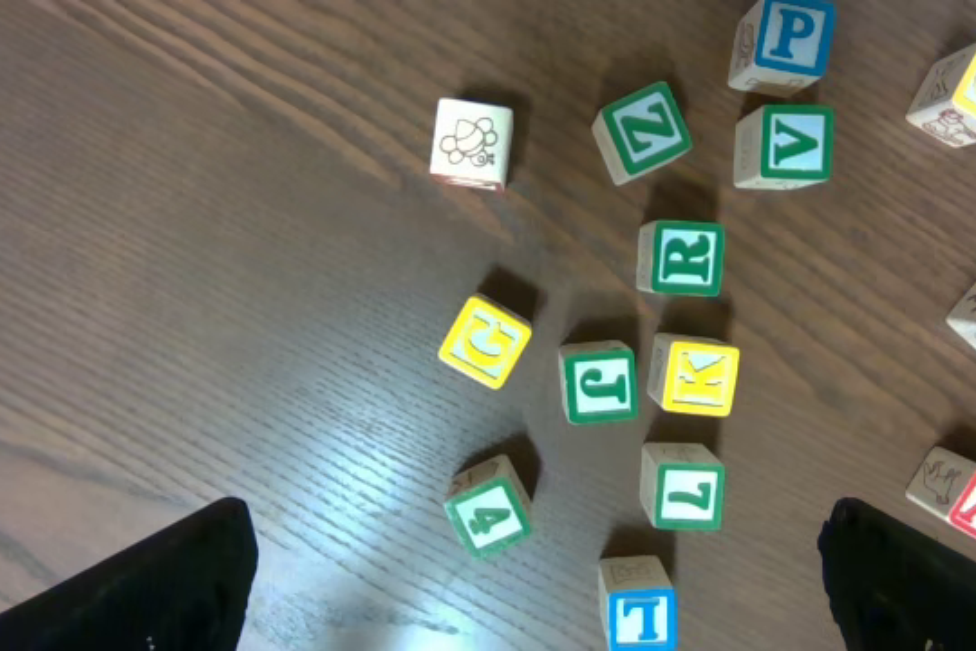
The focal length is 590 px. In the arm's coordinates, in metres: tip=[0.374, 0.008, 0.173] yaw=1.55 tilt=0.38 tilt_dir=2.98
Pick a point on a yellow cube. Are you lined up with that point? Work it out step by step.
Yellow cube: at (487, 337)
Where the gripper would land: (510, 377)
Offset right in the picture ≈ -0.010 m
Offset up in the picture ≈ 0.017 m
Picture right, in the arm's axes = (cos(yaw), sin(yaw)) = (cos(1.55), sin(1.55)) = (0.021, 1.000)
Picture up, in the arm's axes = (-sin(yaw), cos(yaw)) = (-1.000, 0.021)
Move = offset right × picture right + offset up × picture up = -0.010 × (0.021, 1.000) + 0.017 × (-1.000, 0.021) = (-0.017, -0.010) m
New position = tip + move = (0.374, 0.008) + (-0.017, -0.010) = (0.357, -0.002) m
Distance to move = √((-0.017)² + (-0.010)²) = 0.01972 m
Lined up (within 0.02 m)? 0.01972 < 0.02, so yes
